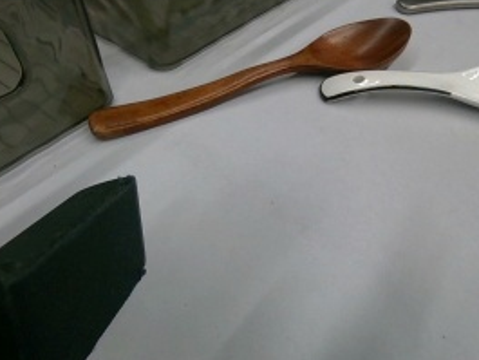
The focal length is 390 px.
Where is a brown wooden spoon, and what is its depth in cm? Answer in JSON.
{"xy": [360, 46], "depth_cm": 22.6}
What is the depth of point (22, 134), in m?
0.161
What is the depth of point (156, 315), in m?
0.131
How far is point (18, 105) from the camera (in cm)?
15.4
